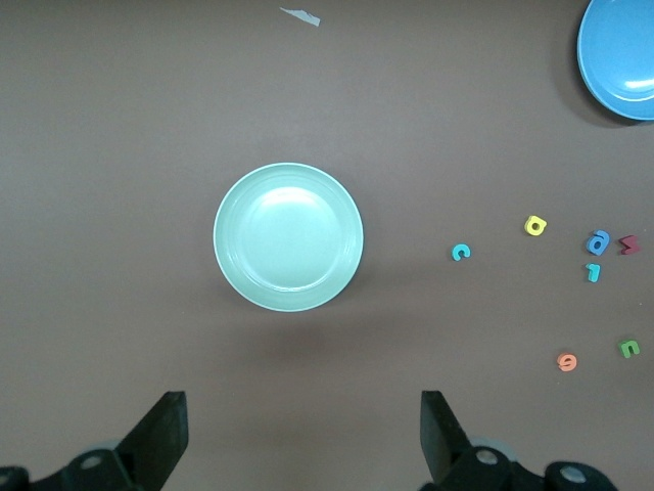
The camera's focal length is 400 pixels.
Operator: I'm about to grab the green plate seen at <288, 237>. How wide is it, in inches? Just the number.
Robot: 7.8
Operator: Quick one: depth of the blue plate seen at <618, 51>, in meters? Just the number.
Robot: 0.527
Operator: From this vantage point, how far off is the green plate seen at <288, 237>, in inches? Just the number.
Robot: 21.4
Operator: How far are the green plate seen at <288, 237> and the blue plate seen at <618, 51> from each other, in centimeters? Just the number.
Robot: 50.9
